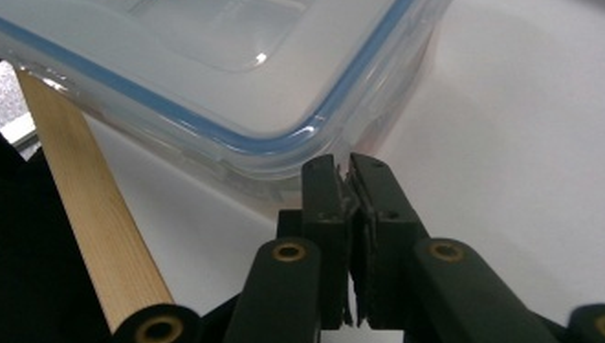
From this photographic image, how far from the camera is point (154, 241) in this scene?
16.7 centimetres

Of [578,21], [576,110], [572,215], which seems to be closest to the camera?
[572,215]

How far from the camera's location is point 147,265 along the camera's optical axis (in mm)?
162

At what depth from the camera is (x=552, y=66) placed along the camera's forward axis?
17.6 cm

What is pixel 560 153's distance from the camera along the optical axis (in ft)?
0.510

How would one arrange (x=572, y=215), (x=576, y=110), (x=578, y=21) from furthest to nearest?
(x=578, y=21)
(x=576, y=110)
(x=572, y=215)

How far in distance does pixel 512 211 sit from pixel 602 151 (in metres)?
0.045

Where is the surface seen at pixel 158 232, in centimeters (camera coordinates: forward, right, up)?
(16.9, -6.1, -2.5)

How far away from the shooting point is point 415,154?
0.166m

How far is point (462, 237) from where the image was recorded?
0.146 meters

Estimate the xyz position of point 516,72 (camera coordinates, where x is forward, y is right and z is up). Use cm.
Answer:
(17.8, 9.7, 4.5)

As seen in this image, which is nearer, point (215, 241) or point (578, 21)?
point (215, 241)

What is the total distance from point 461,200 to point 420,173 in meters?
0.019

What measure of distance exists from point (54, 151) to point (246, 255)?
12.2 cm

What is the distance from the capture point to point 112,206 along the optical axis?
179 millimetres

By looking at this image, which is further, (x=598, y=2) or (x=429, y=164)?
(x=598, y=2)

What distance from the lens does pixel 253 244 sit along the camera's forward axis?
0.521 ft

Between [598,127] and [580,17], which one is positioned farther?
[580,17]

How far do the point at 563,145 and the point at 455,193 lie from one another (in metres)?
0.049

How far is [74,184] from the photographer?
190 millimetres

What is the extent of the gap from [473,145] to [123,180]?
156 mm

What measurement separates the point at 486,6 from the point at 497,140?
0.083m

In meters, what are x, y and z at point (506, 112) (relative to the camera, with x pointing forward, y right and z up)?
(0.169, 0.088, 0.025)
